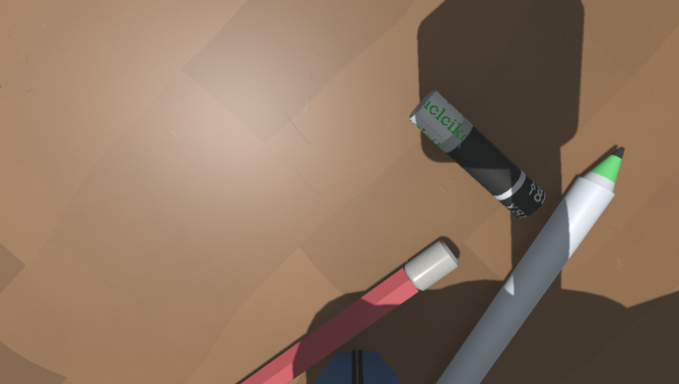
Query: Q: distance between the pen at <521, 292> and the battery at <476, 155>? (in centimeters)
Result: 4.4 cm
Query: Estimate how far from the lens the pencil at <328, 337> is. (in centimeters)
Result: 11.3 cm
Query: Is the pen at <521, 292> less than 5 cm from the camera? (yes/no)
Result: no
